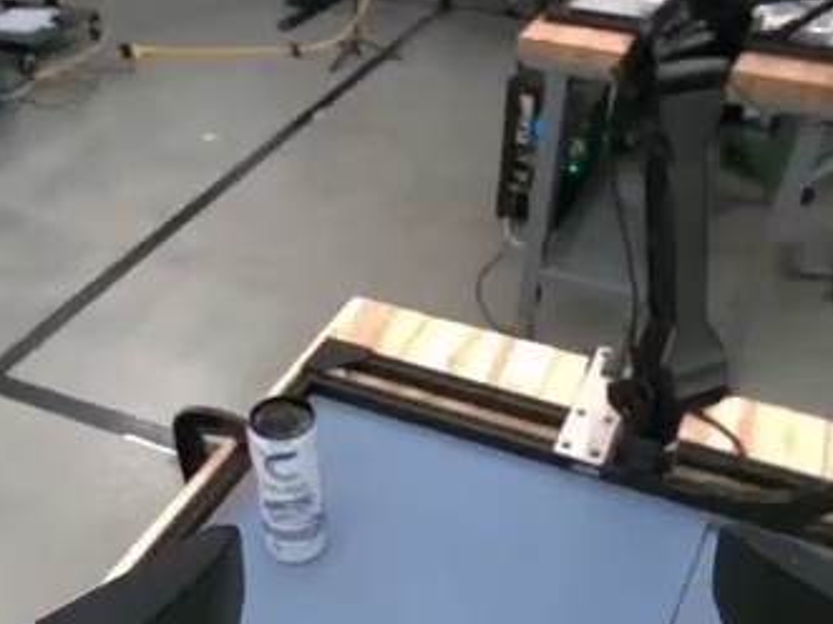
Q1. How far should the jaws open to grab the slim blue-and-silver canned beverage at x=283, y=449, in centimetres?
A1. I'd put it at 5.2 cm.

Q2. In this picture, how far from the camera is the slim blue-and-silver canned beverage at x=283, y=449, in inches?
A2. Close to 25.3 in.

